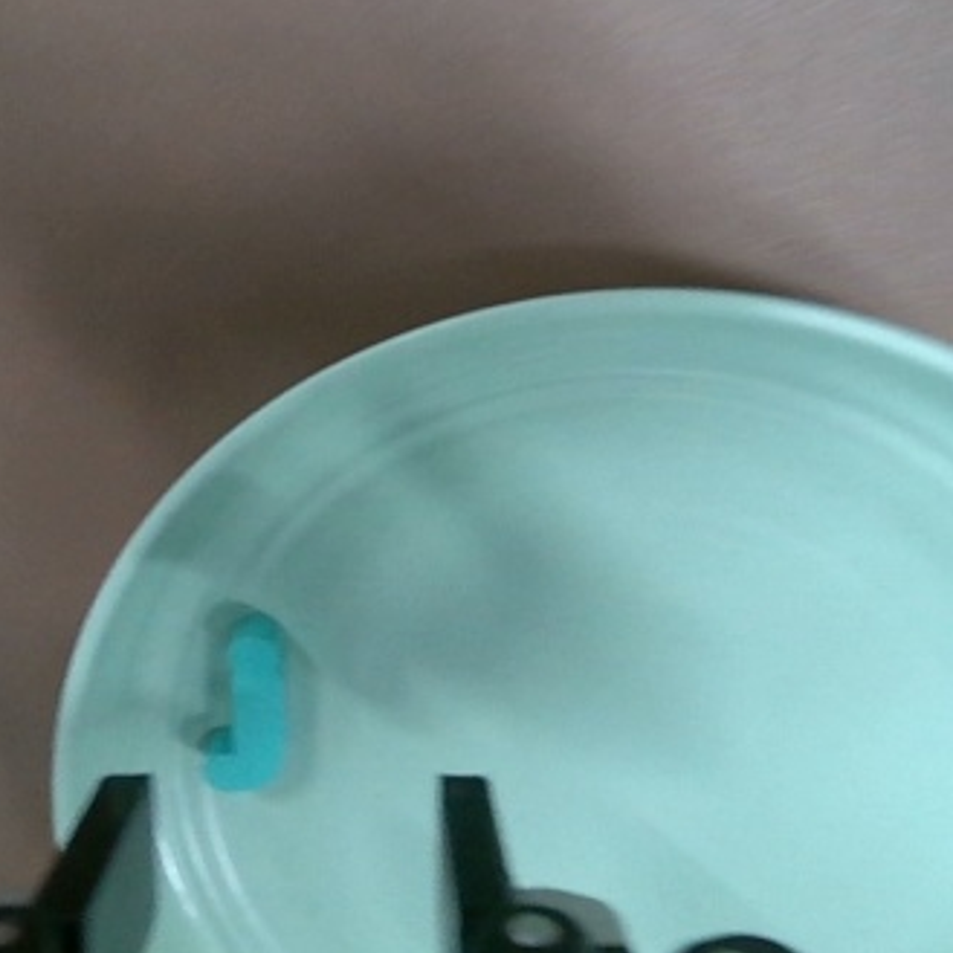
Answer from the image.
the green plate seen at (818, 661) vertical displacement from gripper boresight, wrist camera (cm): 1.8 up
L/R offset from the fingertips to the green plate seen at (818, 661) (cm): 8.8 right
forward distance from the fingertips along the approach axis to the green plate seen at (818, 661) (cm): 2.7
